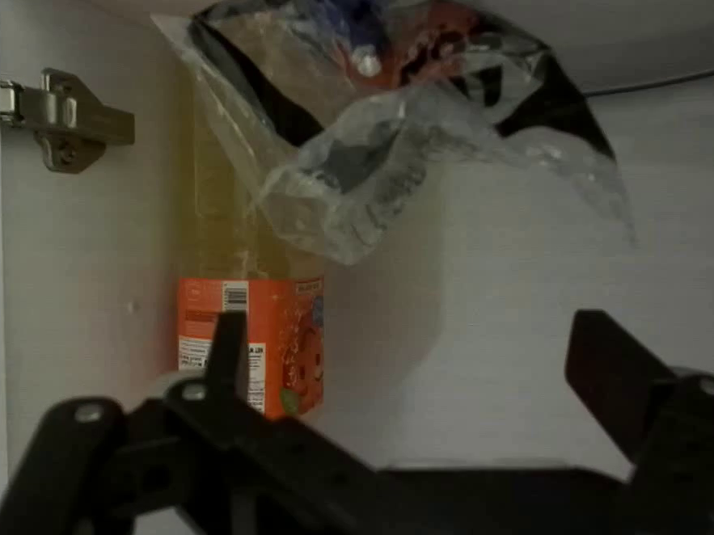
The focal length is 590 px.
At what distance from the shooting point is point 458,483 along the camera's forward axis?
9.4 centimetres

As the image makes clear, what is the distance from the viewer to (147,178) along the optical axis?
339 millimetres

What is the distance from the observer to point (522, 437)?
45.4 cm

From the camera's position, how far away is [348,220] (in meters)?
0.19

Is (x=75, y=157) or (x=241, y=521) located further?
(x=75, y=157)

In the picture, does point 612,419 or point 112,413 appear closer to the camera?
point 112,413

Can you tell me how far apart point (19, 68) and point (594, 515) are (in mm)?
284

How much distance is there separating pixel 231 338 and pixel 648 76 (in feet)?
1.12

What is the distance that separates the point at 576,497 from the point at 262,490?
4.7cm

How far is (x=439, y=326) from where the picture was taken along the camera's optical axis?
47.0cm

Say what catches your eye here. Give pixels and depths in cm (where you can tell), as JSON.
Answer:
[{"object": "hinge", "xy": [7, 102], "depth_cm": 24.2}, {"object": "orange label", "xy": [256, 334]}, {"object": "cabinet", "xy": [509, 309], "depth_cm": 45.1}]

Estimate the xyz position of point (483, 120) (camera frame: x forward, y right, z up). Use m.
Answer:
(0.190, 0.039, 0.046)

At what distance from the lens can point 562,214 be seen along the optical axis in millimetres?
433

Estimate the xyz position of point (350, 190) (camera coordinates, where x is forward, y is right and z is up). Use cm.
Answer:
(18.4, -0.2, 2.4)

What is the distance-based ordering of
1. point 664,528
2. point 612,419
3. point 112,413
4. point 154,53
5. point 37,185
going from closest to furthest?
point 664,528, point 112,413, point 612,419, point 37,185, point 154,53

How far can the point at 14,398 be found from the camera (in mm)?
269

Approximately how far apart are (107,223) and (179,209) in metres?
0.05

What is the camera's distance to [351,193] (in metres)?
0.18
